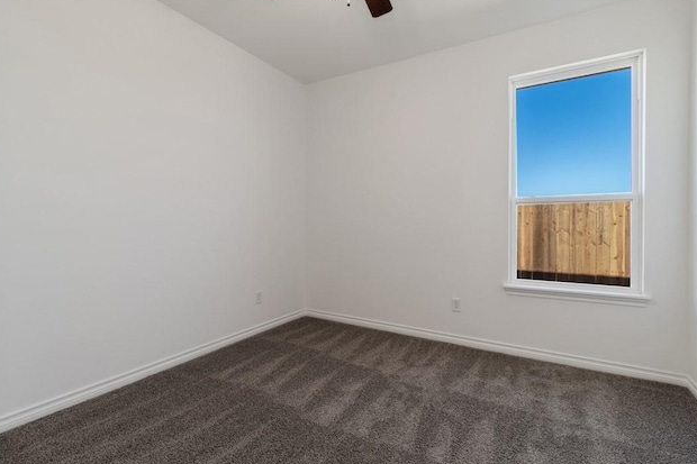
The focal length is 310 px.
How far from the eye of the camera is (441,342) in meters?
2.97

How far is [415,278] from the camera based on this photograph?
3118 mm

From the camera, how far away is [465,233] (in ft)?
9.40

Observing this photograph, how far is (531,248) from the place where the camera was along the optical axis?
271 cm

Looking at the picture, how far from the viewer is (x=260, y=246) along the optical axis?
10.5ft

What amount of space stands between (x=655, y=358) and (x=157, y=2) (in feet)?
14.6

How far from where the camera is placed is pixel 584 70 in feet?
8.16

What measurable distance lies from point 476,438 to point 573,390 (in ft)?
3.20

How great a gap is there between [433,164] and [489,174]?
511 mm

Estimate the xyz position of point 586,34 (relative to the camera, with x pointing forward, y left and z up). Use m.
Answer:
(2.39, -1.81, 1.50)

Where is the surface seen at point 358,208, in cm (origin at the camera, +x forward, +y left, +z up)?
(344, -10, 26)

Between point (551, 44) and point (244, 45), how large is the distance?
8.66 ft

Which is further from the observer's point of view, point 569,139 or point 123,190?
point 569,139

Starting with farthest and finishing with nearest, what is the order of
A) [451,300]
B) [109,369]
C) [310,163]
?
[310,163], [451,300], [109,369]

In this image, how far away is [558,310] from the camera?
2535 mm

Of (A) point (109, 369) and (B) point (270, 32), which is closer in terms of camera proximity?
(A) point (109, 369)

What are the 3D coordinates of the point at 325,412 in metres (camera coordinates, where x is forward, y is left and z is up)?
(1.84, 0.14, -1.07)

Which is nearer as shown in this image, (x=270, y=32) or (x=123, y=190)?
(x=123, y=190)

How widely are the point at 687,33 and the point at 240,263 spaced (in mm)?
3819

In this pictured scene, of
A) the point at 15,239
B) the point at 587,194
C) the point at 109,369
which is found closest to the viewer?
the point at 15,239

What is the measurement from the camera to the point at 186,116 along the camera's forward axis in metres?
2.51

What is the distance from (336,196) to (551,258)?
2165 mm

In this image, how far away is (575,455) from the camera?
1.53 metres
